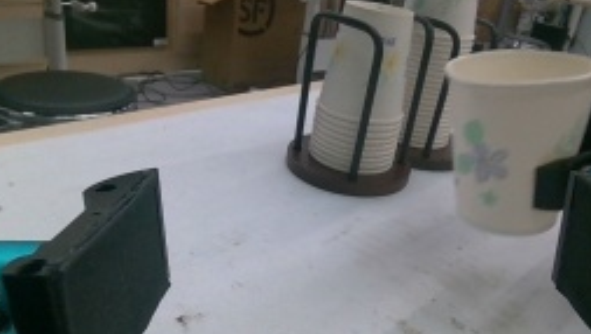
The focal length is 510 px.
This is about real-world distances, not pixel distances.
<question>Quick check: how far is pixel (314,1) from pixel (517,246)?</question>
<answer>240.4 cm</answer>
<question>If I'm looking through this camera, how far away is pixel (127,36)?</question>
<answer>284.2 cm</answer>
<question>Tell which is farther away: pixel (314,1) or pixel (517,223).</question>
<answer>Pixel (314,1)</answer>
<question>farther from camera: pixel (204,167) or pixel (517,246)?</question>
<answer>Pixel (204,167)</answer>
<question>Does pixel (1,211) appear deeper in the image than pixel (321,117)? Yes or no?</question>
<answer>No</answer>
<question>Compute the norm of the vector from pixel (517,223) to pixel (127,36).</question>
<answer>288.5 cm</answer>
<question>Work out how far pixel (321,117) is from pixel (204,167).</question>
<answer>10.2 cm</answer>
